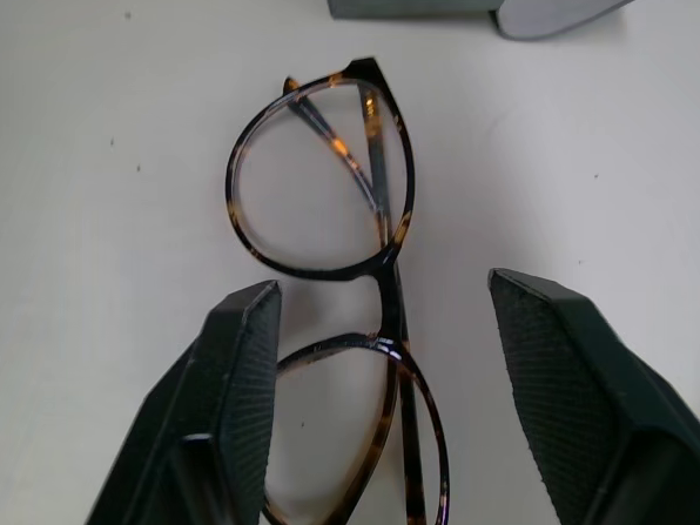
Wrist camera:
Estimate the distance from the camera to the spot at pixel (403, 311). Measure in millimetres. Somewhere near 134mm.
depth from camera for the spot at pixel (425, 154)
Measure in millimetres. Looks like 148mm.
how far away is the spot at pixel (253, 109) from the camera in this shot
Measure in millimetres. It's about 135mm away.
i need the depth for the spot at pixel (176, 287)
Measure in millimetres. About 120mm from the camera.
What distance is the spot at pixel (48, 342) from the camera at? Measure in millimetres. Maybe 109mm.
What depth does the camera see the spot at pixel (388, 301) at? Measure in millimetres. Its depth is about 134mm.
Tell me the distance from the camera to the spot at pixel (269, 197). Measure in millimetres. 132mm from the camera.
